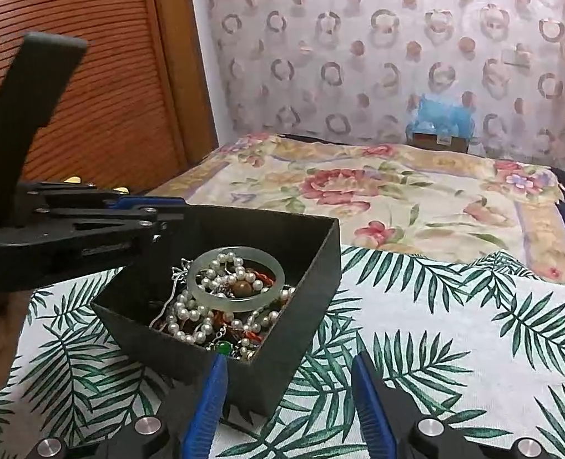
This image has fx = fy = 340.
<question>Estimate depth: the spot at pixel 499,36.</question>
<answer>134 cm</answer>
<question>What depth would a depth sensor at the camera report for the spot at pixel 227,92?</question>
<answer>223 cm</answer>
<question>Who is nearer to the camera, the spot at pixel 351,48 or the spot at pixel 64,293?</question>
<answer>The spot at pixel 64,293</answer>
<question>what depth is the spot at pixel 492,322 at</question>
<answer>20 cm</answer>
